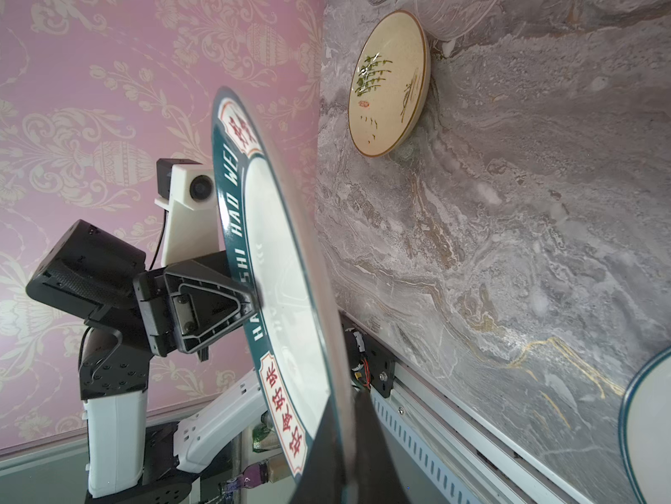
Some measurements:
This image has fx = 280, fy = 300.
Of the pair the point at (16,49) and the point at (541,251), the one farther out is the point at (16,49).
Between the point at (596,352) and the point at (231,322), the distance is 286 millimetres.
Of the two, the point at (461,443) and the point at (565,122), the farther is the point at (461,443).
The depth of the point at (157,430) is 455 millimetres.
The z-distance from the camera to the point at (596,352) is 219 millimetres.
